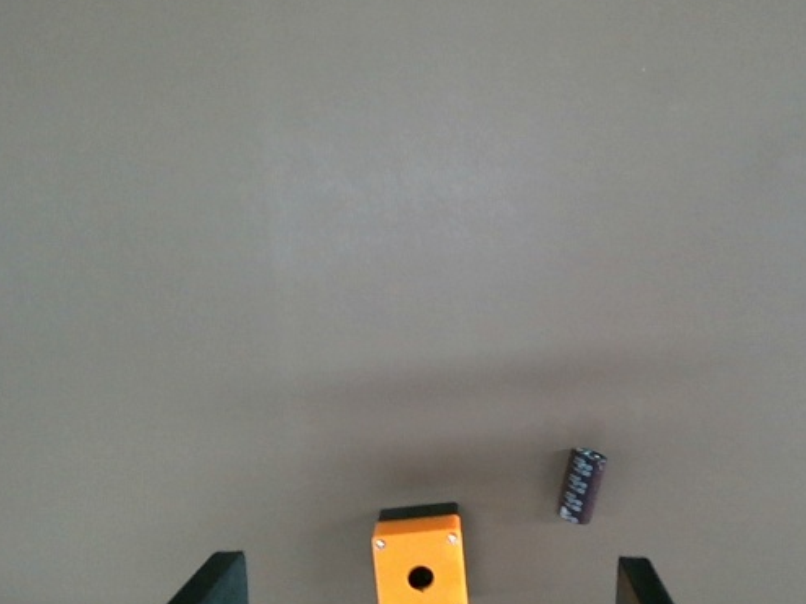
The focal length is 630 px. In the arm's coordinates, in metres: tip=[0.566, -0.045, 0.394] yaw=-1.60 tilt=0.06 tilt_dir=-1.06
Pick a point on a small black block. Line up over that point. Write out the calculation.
Small black block: at (585, 484)
Going straight down, the gripper lands at: (438, 374)
Error right in the picture ≈ 0.127 m
Error up in the picture ≈ -0.098 m
Picture right, in the arm's axes = (cos(yaw), sin(yaw)) = (cos(-1.60), sin(-1.60)) = (-0.029, -1.000)
Picture up, in the arm's axes = (-sin(yaw), cos(yaw)) = (1.000, -0.029)
Move = error right × picture right + error up × picture up = 0.127 × (-0.029, -1.000) + (-0.098) × (1.000, -0.029) = (-0.102, -0.124) m
Goal = tip + move = (0.566, -0.045) + (-0.102, -0.124) = (0.464, -0.169) m
Length of the move = √((-0.102)² + (-0.124)²) = 0.161 m
Already lined up (within 0.02 m)? 0.161 ≥ 0.02, so no
